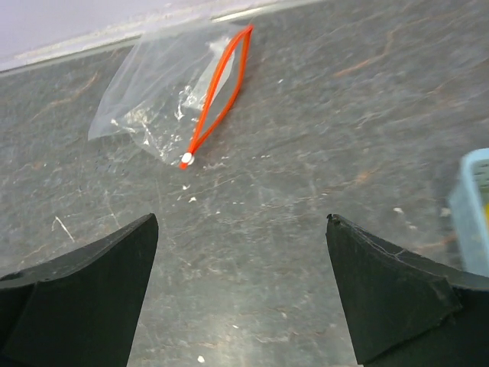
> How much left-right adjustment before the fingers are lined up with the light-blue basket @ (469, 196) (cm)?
right: 19.9
